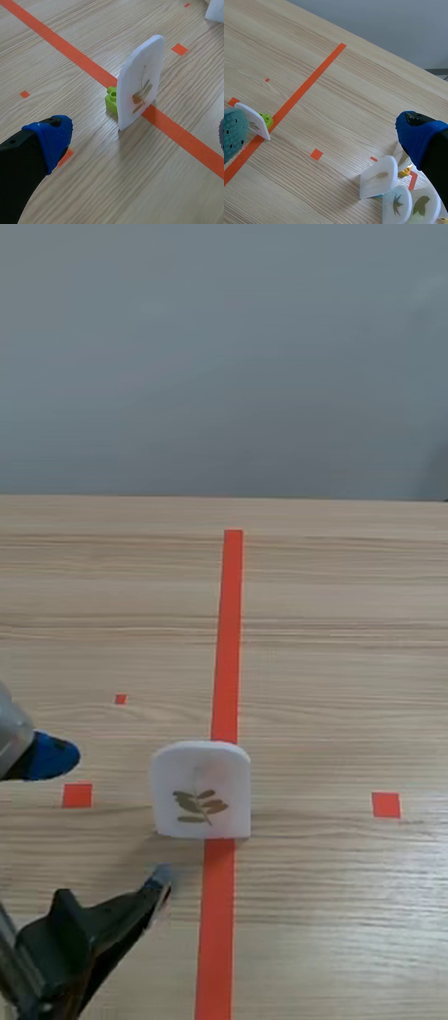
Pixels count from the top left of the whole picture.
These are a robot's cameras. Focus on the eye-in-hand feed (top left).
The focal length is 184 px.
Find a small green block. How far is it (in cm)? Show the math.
Position in the image: (112, 99)
Edges: (110, 87), (111, 112)
Size in the image = sqrt((111 - 110)^2 + (112 - 87)^2) = 25 px
Real size ≈ 2.8 cm
Distance from the camera = focal length * real size / size in the image = 184 * 2.8 / 25 = 20.6 cm
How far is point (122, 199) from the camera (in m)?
0.164
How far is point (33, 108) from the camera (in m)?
0.202
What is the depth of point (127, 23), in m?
0.276
